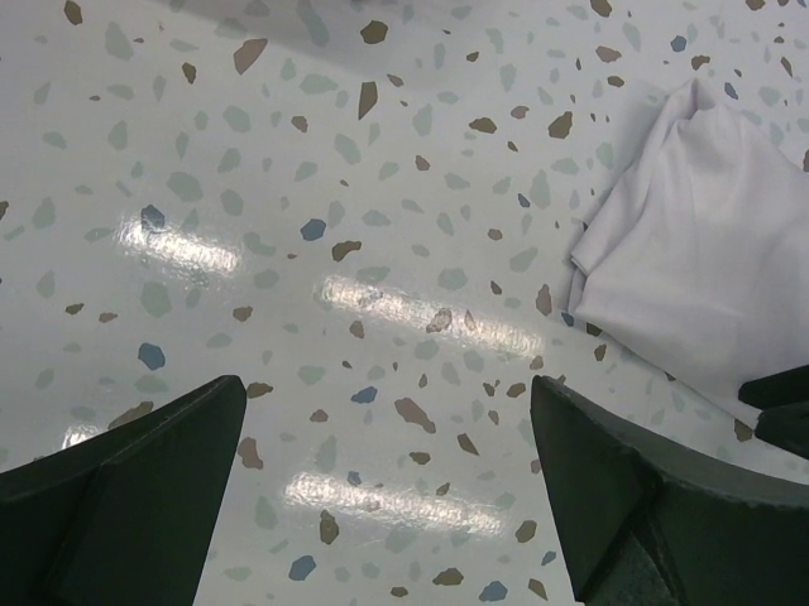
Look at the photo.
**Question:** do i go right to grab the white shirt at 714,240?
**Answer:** yes

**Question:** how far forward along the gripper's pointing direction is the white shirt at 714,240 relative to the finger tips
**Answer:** roughly 20.0 centimetres

